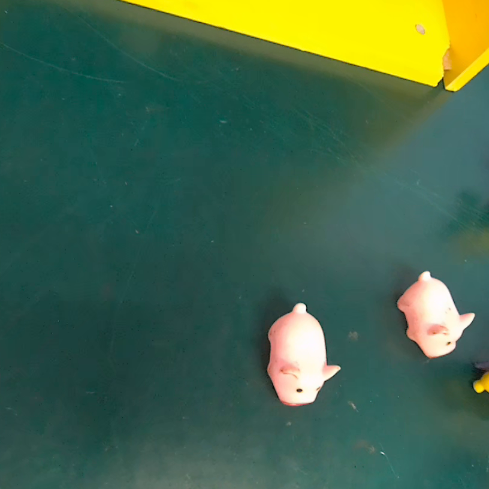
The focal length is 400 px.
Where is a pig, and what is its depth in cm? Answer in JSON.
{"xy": [296, 358], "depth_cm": 20.6}
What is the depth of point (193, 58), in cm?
25.2
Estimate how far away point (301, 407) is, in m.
0.224
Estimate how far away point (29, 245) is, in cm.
19.6
